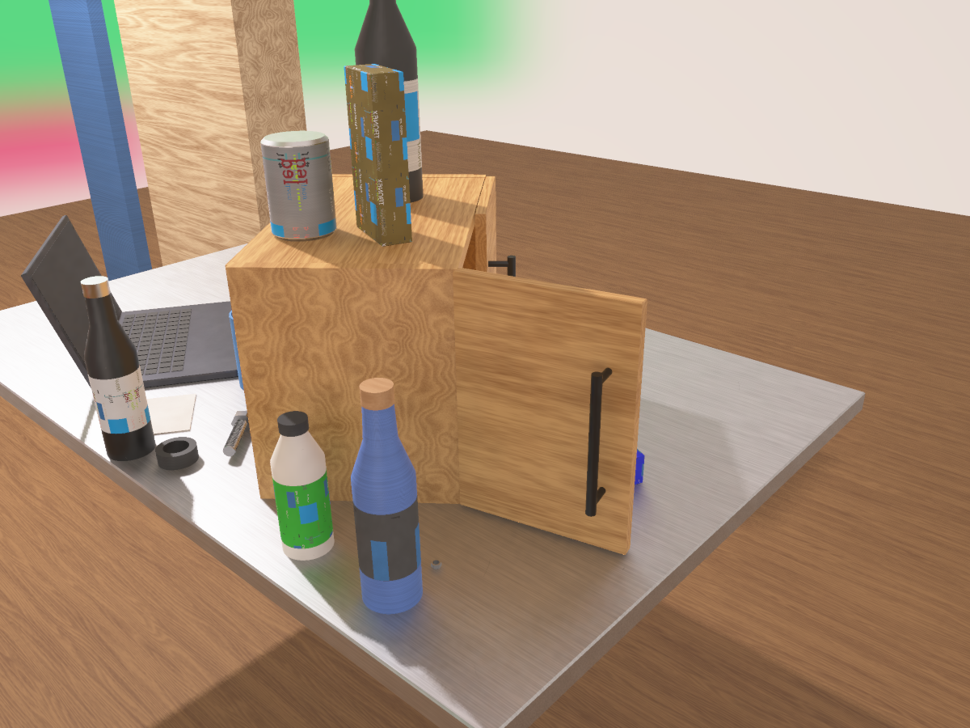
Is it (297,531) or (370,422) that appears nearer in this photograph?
(370,422)

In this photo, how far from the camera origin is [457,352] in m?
0.902

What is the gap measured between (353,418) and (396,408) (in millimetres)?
50

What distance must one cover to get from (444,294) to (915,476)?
1.934 metres

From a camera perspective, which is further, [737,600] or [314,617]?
[737,600]

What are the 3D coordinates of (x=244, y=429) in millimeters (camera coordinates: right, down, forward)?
(-316, 86, 1131)

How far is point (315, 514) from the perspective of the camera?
0.885 m

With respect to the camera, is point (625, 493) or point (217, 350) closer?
point (625, 493)

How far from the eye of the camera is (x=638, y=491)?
100.9cm

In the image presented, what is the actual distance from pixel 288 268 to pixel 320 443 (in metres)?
0.208

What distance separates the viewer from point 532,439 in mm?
899

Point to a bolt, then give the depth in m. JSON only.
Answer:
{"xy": [236, 433], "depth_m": 1.109}

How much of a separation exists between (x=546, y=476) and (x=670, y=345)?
0.550 m

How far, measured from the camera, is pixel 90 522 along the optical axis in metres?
2.205

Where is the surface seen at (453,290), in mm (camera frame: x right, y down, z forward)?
(-32, -74, 874)

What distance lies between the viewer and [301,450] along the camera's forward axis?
859mm

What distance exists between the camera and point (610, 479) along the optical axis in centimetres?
87.0

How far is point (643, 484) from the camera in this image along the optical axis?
1.022 metres
